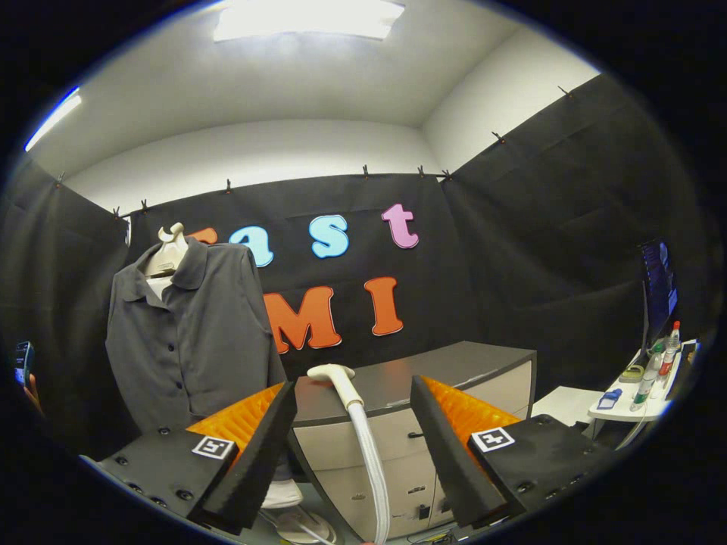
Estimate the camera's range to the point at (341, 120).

2278 mm

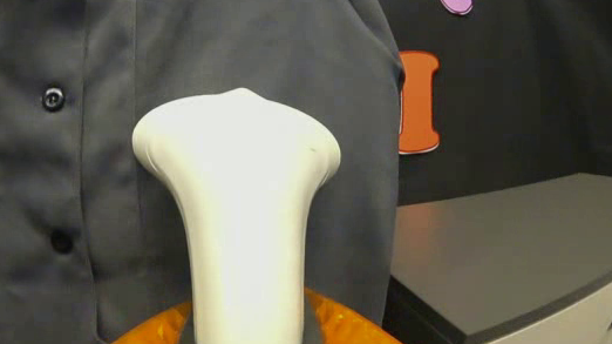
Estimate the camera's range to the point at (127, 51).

209 mm

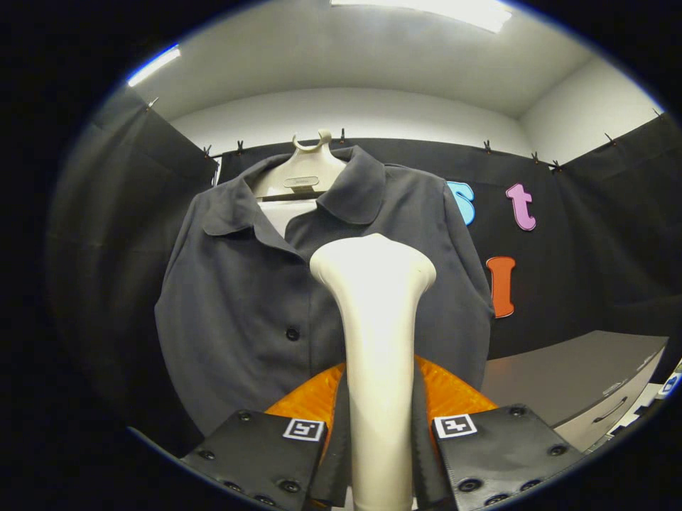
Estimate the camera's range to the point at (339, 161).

346 mm

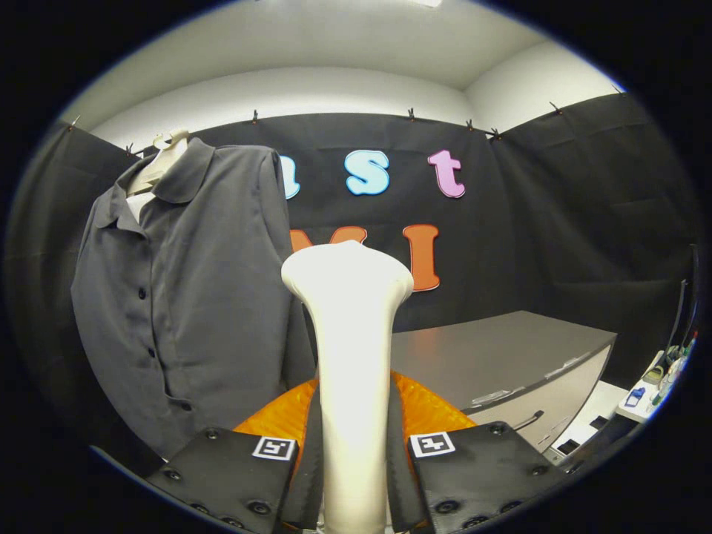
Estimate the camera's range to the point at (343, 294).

135 mm

